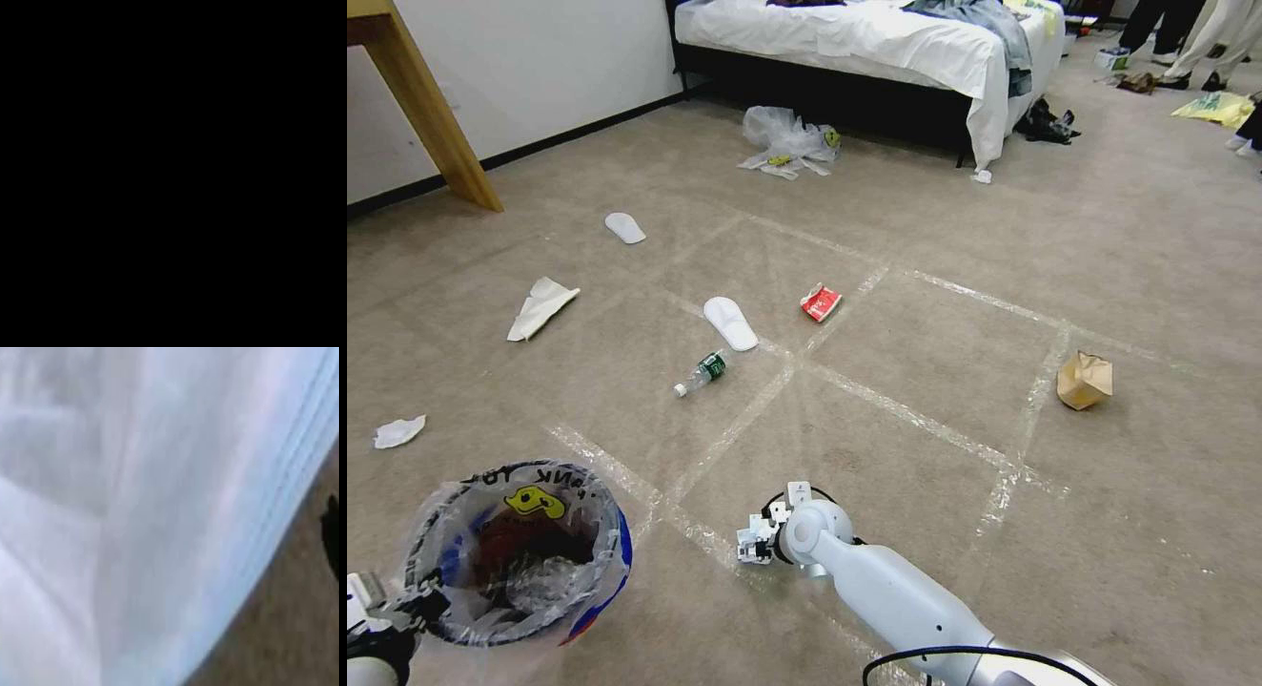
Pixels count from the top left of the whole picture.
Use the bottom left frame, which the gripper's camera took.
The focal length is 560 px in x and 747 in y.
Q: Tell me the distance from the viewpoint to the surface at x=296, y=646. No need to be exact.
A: 13 cm or so.
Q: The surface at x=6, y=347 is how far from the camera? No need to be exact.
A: Maybe 13 cm.
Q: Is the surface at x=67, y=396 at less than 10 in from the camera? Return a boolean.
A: true
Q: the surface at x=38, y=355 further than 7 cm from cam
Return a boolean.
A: true
